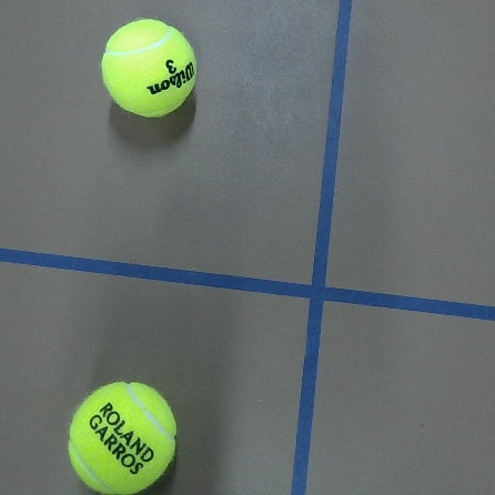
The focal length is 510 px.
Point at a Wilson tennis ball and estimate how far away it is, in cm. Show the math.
Pixel: (150, 68)
Endpoints: (149, 19), (149, 118)
Size in the image = 118 - 19 = 99 px
Real size ~ 6.9 cm
Distance = focal length * real size / size in the image = 510 * 6.9 / 99 = 35.5 cm
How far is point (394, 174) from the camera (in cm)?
39.6
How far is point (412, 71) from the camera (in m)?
0.410
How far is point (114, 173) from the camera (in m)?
0.405
